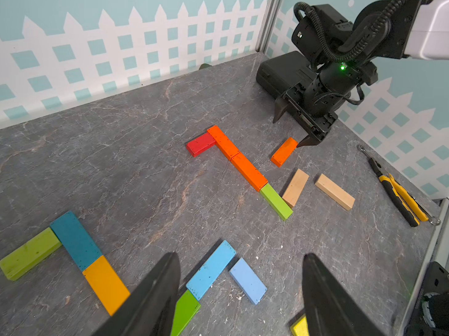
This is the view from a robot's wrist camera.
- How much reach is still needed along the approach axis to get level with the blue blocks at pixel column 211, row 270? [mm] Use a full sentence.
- To be level with the blue blocks at pixel column 211, row 270, the gripper must still advance 147 mm.
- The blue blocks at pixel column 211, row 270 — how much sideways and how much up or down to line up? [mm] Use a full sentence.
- Relative to where the gripper currently aims, the blue blocks at pixel column 211, row 270 lie 44 mm left and 221 mm down.
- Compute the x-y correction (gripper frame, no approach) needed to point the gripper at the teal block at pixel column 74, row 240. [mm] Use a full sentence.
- Aligning the claw with the teal block at pixel column 74, row 240 in the gripper's frame takes 244 mm left and 166 mm down.
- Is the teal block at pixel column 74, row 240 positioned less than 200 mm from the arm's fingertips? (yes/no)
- no
